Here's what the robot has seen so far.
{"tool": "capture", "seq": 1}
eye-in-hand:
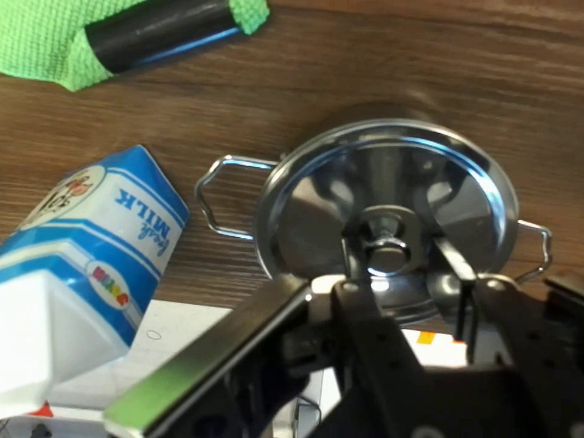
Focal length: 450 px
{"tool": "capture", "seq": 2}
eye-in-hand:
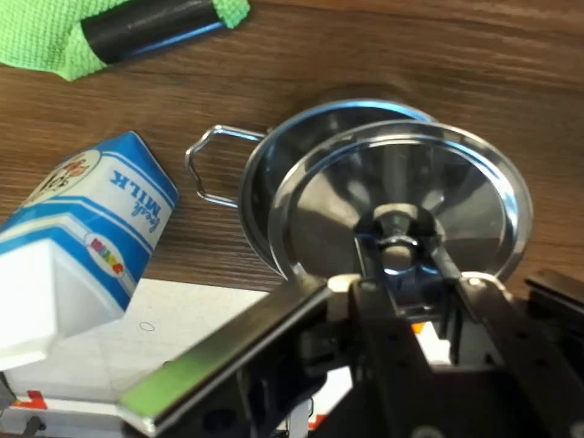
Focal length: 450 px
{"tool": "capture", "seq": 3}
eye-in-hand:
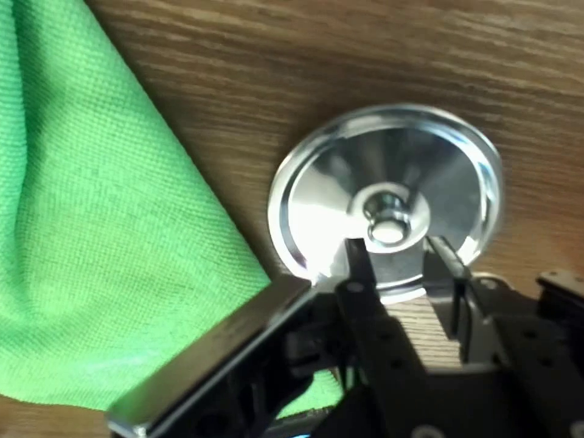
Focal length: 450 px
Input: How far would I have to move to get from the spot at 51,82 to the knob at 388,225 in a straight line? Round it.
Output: 13 centimetres
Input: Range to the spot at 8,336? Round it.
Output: 23 centimetres
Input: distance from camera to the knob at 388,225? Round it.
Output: 16 centimetres
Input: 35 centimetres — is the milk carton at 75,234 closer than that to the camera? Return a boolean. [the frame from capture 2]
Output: True
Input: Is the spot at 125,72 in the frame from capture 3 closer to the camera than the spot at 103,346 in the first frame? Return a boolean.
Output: False
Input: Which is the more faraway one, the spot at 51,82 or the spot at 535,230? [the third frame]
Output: The spot at 535,230
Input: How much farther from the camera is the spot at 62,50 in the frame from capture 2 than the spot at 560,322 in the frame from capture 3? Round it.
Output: 8 centimetres
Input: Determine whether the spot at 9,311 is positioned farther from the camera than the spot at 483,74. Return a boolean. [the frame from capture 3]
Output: True
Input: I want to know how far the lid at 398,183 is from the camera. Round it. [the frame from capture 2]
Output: 17 centimetres
